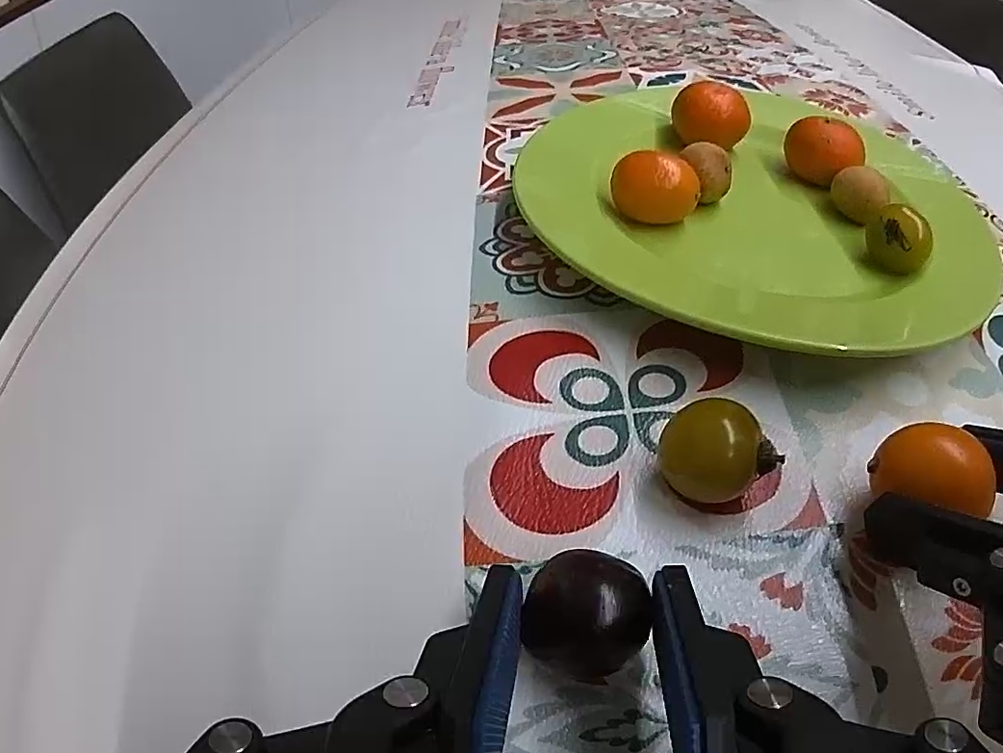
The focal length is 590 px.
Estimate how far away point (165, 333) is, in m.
0.212
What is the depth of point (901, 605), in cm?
14.1
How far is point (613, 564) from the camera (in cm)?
12.2
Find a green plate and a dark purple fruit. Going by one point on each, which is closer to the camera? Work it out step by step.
Green plate: pixel (766, 266), depth ≈ 21.9 cm
Dark purple fruit: pixel (584, 622), depth ≈ 11.1 cm
Compare the depths: 11.1 < 21.9
Answer: dark purple fruit
